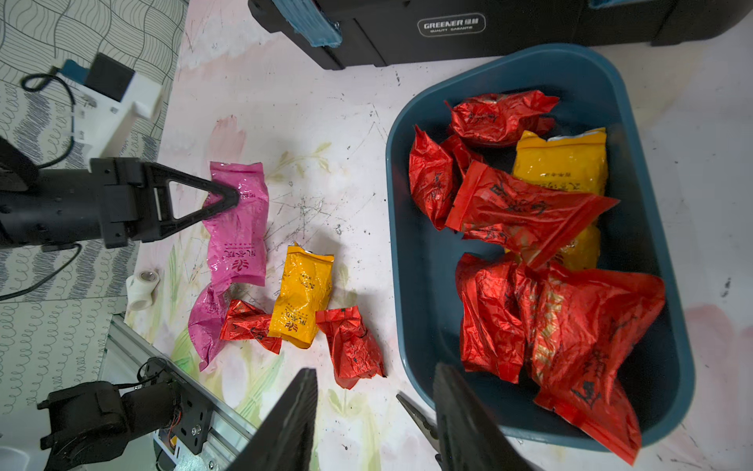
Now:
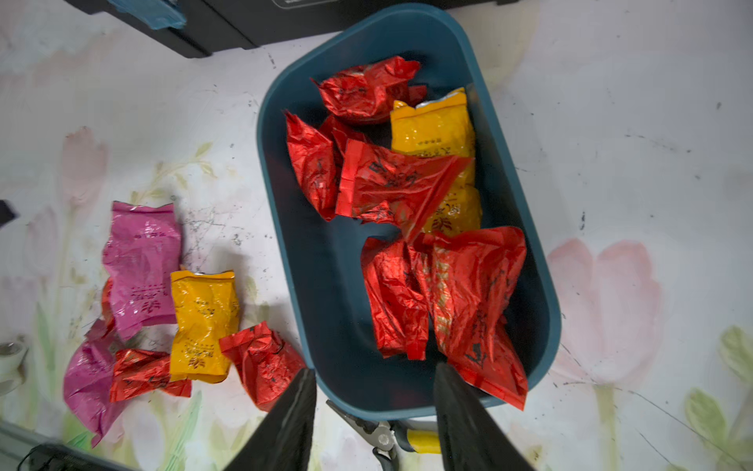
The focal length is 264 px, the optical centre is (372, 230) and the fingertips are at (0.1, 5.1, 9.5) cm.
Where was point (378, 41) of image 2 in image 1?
[518, 74]
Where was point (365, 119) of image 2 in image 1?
[489, 144]
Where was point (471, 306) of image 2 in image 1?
[584, 344]
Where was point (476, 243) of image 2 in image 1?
[600, 283]
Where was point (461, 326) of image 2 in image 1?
[567, 361]
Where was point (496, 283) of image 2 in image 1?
[625, 328]
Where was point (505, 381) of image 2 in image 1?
[618, 428]
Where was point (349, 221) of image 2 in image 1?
[449, 234]
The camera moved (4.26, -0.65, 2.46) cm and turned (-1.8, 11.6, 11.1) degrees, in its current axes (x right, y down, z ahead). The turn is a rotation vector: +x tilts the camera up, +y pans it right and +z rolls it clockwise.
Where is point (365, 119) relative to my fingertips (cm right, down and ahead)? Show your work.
Same point in image 1: (489, 144)
Lens distortion: small
Without the rotation = (489, 144) rotated by (1.8, -11.6, -11.1) degrees = (413, 125)
Disparity in x = 413 - 365 = 48 px
Pixels from centre = 413 - 372 = 41 px
Depth = (focal length × move right - pixels from centre × move ahead) / disparity = (264 × 4.26 - 41 × 2.46) / 48 = (1124.64 - 100.86) / 48 = 1023.78 / 48 = 21.3 cm
Right of the camera ≈ -0.6 cm
Down from the camera ≈ -8.3 cm
From the fingertips = (right, down, depth) - fingertips = (-0.6, -8.3, 21.3) - (0.1, 5.1, 9.5) = (-0.7, -13.4, 11.8) cm
If I closed now, would that point be between the fingertips? no
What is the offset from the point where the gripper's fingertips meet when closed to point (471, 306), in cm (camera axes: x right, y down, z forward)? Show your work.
Same point in image 1: (584, 344)
Lens distortion: small
Without the rotation = (584, 344) rotated by (1.8, -11.6, -11.1) degrees = (520, 288)
Disparity in x = 520 - 471 = 49 px
Pixels from centre = 520 - 372 = 148 px
Depth = (focal length × move right - pixels from centre × move ahead) / disparity = (264 × 4.26 - 148 × 2.46) / 49 = (1124.64 - 364.08) / 49 = 760.56 / 49 = 15.5 cm
Right of the camera ≈ 5.8 cm
Down from the camera ≈ 4.1 cm
From the fingertips = (right, down, depth) - fingertips = (5.8, 4.1, 15.5) - (0.1, 5.1, 9.5) = (5.7, -1.0, 6.0) cm
If I closed now, would that point be between the fingertips? no
